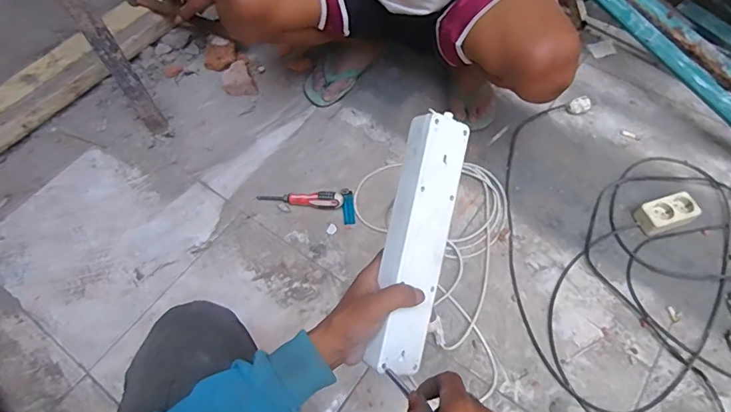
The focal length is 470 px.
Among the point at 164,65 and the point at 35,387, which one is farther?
the point at 164,65

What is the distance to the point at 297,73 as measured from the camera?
1.14 meters

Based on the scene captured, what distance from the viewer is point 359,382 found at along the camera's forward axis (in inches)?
31.86

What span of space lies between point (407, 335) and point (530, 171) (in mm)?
644

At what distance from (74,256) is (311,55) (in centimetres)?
68.0

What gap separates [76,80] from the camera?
1.08 metres

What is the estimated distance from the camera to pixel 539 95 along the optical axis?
0.76 meters

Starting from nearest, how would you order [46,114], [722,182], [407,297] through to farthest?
[407,297]
[722,182]
[46,114]

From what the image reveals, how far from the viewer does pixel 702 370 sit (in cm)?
80.0

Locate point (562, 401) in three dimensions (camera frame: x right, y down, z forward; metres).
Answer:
(0.329, 0.326, 0.781)

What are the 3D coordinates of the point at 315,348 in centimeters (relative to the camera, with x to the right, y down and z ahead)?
(-5.0, 14.2, 46.9)

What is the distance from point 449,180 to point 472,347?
1.463 ft

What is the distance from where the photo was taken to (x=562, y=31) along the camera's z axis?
701 millimetres

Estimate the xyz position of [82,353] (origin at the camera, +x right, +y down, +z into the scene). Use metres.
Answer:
(-0.515, 0.269, 0.853)

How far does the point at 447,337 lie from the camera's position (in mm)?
833

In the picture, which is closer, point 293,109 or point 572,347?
point 572,347

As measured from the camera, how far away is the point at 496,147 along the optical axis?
3.371ft

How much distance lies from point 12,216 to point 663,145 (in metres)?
1.40

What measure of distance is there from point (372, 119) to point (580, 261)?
0.53m

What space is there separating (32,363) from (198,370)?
584 millimetres

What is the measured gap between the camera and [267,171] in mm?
1018

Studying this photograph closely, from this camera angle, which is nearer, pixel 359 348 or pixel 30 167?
pixel 359 348

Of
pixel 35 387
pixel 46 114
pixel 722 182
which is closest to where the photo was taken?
pixel 35 387
